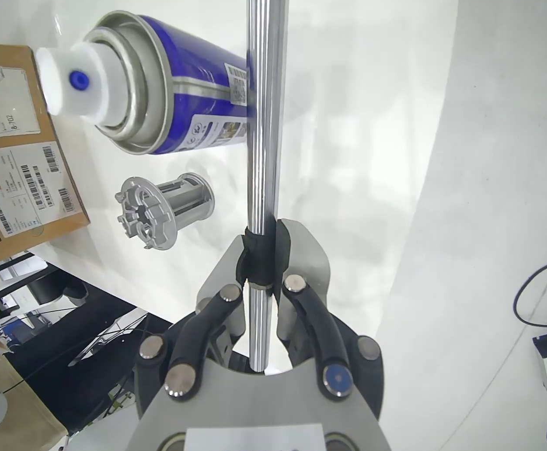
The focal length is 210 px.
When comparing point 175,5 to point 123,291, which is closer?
point 175,5

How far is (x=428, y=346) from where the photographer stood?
77.7 cm

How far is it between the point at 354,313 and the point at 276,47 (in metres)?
0.185

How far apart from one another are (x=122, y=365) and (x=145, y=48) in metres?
1.058

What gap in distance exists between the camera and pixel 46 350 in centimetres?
60.4

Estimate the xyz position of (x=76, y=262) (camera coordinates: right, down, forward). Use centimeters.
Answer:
(-41.0, 7.9, 41.1)

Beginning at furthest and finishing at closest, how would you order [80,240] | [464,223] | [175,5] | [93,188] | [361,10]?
[464,223] → [80,240] → [93,188] → [175,5] → [361,10]

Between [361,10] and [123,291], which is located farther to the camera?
[123,291]

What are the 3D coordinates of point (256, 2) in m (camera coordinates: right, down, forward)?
(-0.006, -0.080, 0.070)

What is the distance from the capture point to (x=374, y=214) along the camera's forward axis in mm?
138

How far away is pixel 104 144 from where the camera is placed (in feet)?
0.733

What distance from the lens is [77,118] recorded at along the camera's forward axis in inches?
8.82

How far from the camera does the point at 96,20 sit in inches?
6.26

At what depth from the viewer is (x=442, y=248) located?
2.155 ft

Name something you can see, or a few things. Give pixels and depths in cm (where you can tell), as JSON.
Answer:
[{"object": "cylinder", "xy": [165, 209], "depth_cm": 14.3}, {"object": "mirror-bright shaft", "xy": [261, 127]}, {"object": "can", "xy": [171, 96]}]

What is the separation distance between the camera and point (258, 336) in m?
0.136

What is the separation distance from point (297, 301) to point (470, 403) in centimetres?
126.4

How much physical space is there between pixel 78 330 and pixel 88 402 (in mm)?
242
